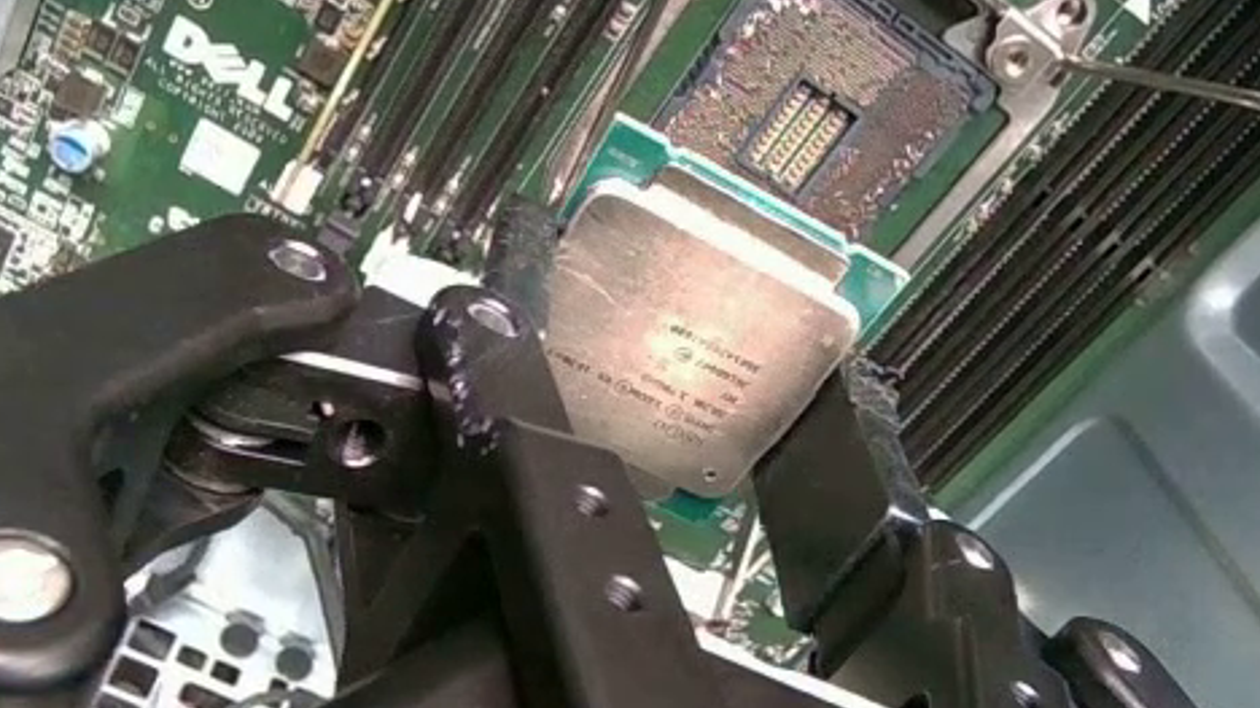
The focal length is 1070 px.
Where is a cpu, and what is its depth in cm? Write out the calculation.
Pixel: (698, 308)
Opposite edges: (557, 248), (811, 394)
Size in pixels = √((811 − 557)² + (394 − 248)²) = 293 px
Physical size ≈ 4.0 cm
Depth = focal length × physical size / size in pixels = 1070 × 4.0 / 293 = 14.6 cm
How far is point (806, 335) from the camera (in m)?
0.141
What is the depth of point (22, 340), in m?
0.079
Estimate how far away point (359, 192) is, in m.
0.210
